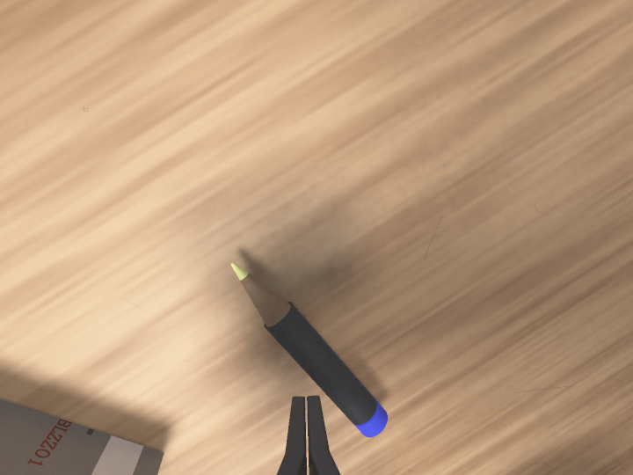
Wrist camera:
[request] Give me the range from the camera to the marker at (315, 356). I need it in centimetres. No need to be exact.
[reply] 14 centimetres
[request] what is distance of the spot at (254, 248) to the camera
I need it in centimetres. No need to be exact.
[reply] 14 centimetres
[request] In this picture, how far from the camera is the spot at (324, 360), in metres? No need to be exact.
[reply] 0.14 metres
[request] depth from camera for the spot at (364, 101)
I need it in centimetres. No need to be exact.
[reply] 14 centimetres
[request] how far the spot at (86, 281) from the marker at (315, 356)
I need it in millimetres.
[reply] 90 millimetres
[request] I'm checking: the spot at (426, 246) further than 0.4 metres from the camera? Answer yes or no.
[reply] No
